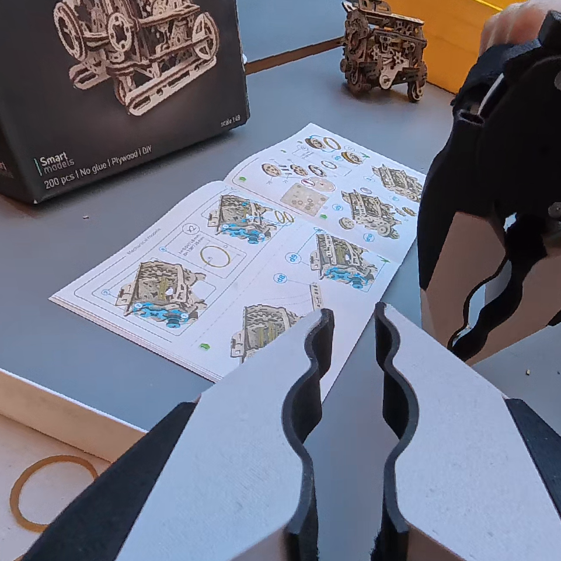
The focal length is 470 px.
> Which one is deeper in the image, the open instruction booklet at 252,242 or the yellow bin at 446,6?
the yellow bin
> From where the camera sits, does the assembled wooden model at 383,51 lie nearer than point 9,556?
no
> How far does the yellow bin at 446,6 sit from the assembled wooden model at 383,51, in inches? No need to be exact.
approx. 5 inches
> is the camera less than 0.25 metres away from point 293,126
no
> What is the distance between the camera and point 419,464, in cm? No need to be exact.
approx. 7 centimetres
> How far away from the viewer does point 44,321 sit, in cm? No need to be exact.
approx. 24 centimetres
